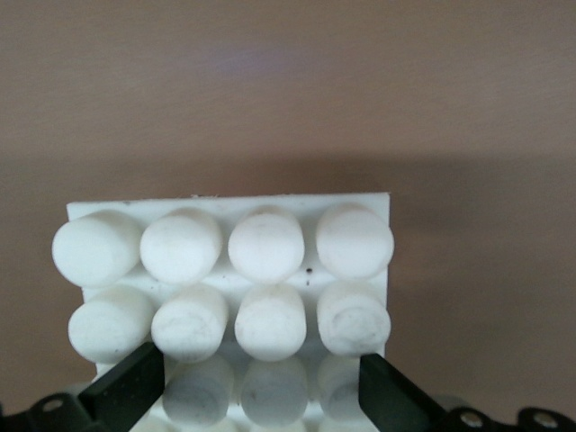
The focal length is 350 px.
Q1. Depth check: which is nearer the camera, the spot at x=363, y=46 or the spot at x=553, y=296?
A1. the spot at x=363, y=46

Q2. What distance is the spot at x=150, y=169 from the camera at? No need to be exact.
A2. 6 in

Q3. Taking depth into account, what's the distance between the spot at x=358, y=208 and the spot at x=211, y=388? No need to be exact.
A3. 3 in

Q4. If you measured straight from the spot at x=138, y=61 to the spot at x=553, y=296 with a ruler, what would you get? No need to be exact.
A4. 8 in

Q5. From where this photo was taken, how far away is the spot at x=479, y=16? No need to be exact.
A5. 5 in

